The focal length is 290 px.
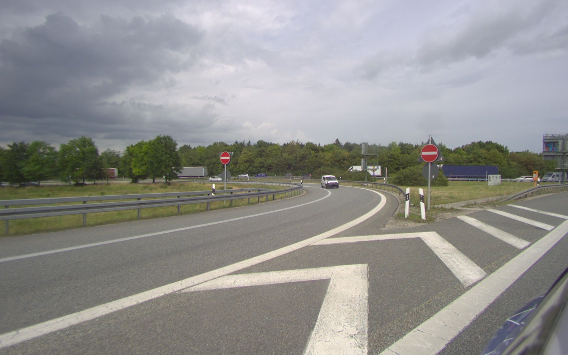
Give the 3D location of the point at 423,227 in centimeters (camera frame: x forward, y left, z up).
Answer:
(827, -403, -144)

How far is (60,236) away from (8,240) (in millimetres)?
1073

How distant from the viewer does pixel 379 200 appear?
17984 mm

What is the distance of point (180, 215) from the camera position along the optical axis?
1237cm

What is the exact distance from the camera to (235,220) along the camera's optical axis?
1035 centimetres

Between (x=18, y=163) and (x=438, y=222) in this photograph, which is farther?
(x=18, y=163)

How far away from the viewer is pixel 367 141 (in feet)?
151

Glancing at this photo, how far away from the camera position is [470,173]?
72.1 meters

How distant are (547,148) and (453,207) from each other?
82771 millimetres

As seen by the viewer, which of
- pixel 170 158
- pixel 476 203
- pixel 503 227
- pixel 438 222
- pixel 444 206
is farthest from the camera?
pixel 170 158

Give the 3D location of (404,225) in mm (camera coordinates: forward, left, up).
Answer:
(8752, -3710, -1474)

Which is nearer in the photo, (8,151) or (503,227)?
(503,227)

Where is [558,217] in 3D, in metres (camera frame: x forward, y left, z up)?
(10.05, -9.54, -1.43)

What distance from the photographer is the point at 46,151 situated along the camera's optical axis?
3099 inches

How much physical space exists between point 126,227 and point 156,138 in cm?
7156

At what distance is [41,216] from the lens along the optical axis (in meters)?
8.88

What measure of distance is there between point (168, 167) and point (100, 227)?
221 feet

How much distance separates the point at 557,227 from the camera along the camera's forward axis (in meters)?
8.29

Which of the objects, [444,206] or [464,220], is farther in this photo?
[444,206]

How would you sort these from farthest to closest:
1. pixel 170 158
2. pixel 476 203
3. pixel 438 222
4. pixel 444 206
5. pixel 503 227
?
1. pixel 170 158
2. pixel 476 203
3. pixel 444 206
4. pixel 438 222
5. pixel 503 227

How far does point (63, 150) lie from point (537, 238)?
318 feet

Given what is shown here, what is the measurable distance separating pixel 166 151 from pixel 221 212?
66047 mm

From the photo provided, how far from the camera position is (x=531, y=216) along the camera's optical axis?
1034 centimetres
